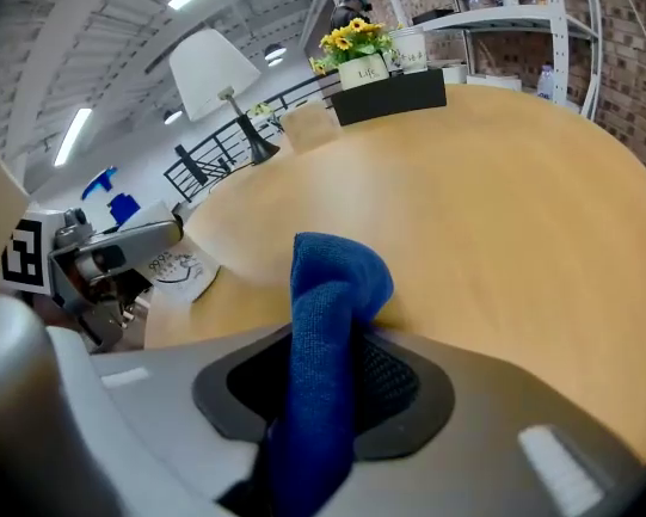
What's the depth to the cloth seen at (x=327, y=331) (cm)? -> 8.5 centimeters
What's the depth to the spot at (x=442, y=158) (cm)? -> 16.9 centimeters
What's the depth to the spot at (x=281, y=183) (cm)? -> 29.3 centimeters
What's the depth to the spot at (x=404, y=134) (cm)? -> 23.6 centimeters
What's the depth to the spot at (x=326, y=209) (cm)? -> 19.7 centimeters
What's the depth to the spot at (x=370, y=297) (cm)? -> 10.7 centimeters
